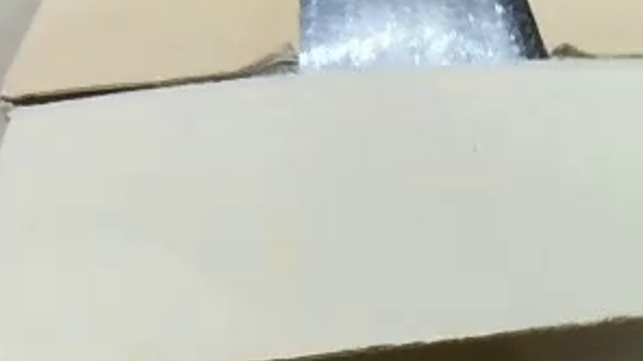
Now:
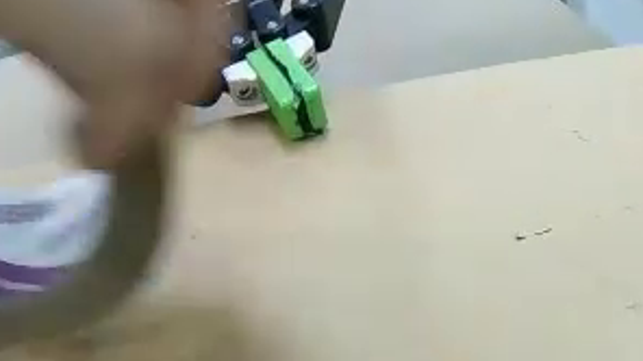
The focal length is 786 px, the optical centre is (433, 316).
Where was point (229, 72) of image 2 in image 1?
out of view
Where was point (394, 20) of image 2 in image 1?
out of view
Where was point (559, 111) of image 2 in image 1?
out of view
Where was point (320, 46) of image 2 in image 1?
out of view
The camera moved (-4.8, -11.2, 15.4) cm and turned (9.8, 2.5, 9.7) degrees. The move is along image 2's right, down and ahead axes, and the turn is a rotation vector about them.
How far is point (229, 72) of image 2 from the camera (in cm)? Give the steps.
In image 1: out of view, so can't triangulate
Depth by eye ≈ 29.9 cm
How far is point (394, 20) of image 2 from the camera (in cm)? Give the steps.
In image 1: out of view, so can't triangulate
Depth by eye ≈ 65.3 cm
